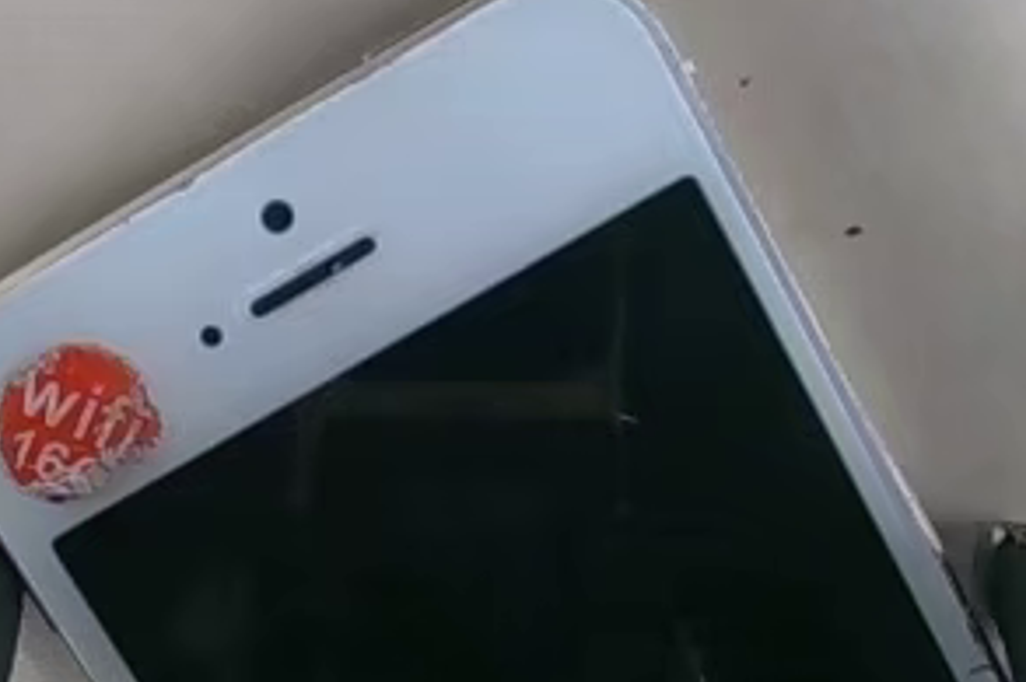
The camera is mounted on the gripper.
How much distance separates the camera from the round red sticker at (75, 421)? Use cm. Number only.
9.5
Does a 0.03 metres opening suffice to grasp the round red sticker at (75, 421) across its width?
Yes.
